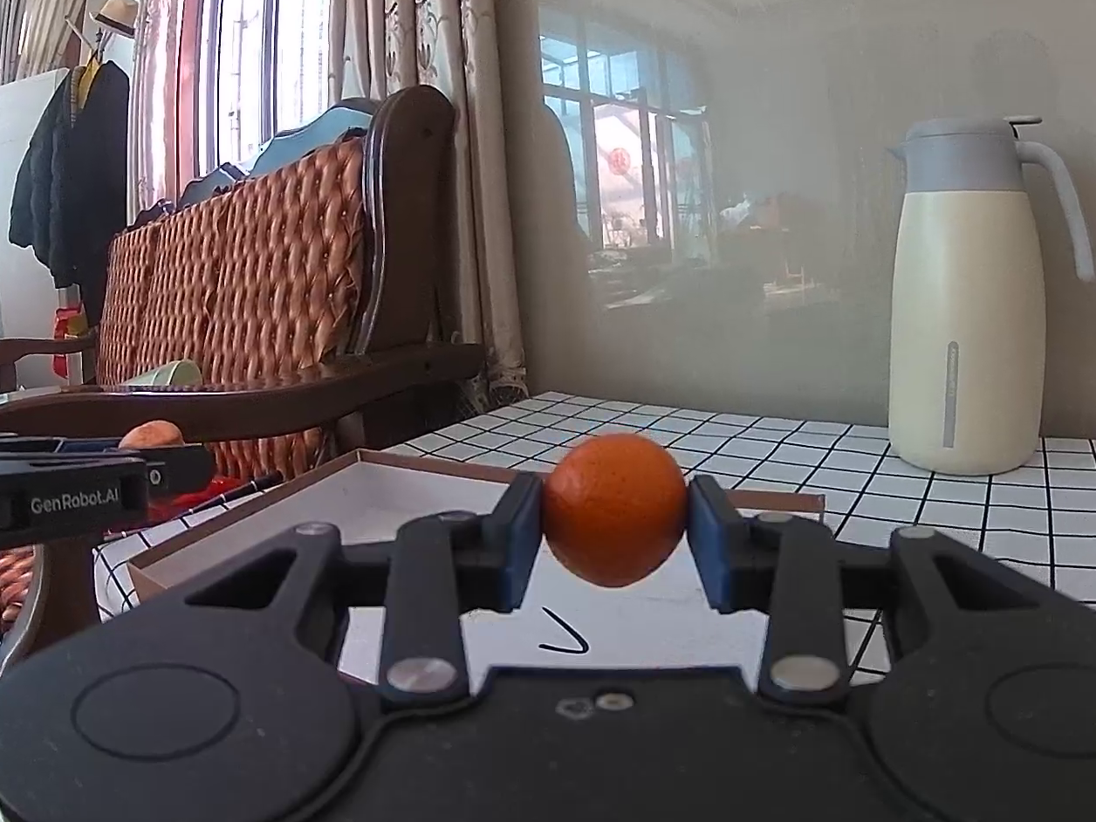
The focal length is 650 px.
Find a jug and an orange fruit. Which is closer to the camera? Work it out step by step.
Jug: at (969, 272), depth ≈ 42.5 cm
Orange fruit: at (614, 496), depth ≈ 12.6 cm
Compare the depths: 12.6 < 42.5
Closer to the camera: orange fruit
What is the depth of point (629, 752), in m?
0.047
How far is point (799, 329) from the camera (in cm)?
65.0
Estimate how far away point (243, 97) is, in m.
1.721
